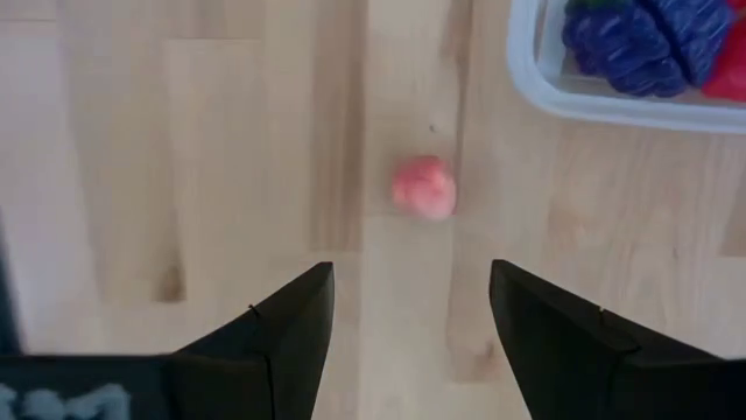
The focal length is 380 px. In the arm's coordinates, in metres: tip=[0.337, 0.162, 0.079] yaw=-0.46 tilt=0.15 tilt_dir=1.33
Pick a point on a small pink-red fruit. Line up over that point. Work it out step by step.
Small pink-red fruit: pixel (422, 188)
Spot straight below the gripper: (402, 215)
Offset right in the image ≈ 0.008 m
Offset up in the image ≈ 0.017 m
Image right, in the arm's axes = (cos(yaw), sin(yaw)) = (cos(-0.46), sin(-0.46)) = (0.896, -0.444)
Image up, in the arm's axes = (-sin(yaw), cos(yaw)) = (0.444, 0.896)
Move = offset right × image right + offset up × image up = 0.008 × (0.896, -0.444) + 0.017 × (0.444, 0.896) = (0.015, 0.012) m
New position = tip + move = (0.337, 0.162) + (0.015, 0.012) = (0.352, 0.174) m
Length of the move = √(0.015² + 0.012²) = 0.019 m
Lined up to begin with (within 0.02 m)? 0.019 < 0.02, so yes
